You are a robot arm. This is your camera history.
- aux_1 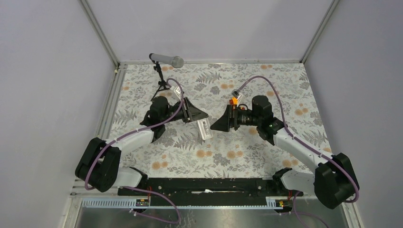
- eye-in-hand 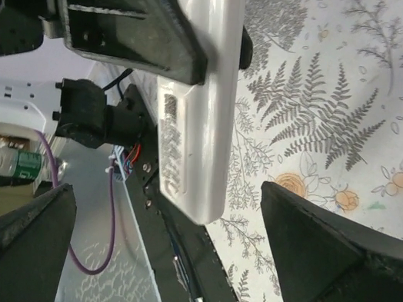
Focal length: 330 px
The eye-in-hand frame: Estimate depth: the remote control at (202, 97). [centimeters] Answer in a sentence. The remote control at (202, 97) sits about 15.1cm away.
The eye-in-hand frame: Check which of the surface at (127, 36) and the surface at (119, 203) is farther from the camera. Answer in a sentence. The surface at (119, 203) is more distant.
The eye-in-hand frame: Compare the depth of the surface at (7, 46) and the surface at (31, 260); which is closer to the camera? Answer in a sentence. That's the surface at (31, 260).
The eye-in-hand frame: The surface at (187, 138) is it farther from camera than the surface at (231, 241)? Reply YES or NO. NO
